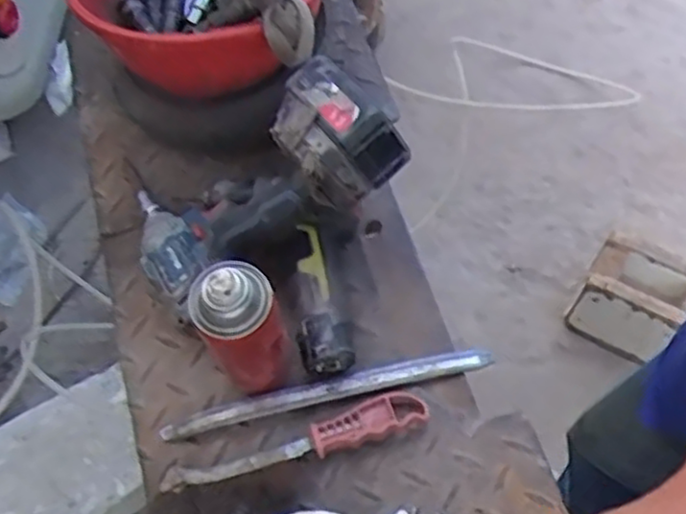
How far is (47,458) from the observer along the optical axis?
3.770 ft

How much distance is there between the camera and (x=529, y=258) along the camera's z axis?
1.676 metres

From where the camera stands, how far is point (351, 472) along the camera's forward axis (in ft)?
1.984

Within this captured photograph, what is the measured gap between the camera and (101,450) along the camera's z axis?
1184 mm

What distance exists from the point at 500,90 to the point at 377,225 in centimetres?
123.2

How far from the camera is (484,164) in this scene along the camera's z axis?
188.1cm

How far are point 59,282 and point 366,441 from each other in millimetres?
1226

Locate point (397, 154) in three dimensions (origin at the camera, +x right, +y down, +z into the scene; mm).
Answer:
(47, -88, 630)

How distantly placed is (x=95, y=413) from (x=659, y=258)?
1.094m

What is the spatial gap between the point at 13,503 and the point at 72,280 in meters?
0.633

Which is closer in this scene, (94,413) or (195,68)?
(195,68)

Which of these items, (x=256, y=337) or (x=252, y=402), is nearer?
(x=256, y=337)

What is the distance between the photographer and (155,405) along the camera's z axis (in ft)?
2.110

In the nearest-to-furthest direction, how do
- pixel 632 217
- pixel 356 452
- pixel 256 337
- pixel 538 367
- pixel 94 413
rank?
1. pixel 256 337
2. pixel 356 452
3. pixel 94 413
4. pixel 538 367
5. pixel 632 217

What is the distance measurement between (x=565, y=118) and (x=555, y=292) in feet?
1.956

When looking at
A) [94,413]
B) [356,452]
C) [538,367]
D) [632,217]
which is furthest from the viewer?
[632,217]

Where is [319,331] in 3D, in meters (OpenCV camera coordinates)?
(-0.020, 0.063, 0.614)

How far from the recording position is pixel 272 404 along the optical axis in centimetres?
61.9

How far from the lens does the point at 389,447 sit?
61.1 centimetres

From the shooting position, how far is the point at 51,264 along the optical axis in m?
1.638

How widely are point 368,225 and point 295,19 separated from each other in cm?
20.4

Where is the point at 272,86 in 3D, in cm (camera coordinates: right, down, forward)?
(-7.2, -17.4, 74.3)
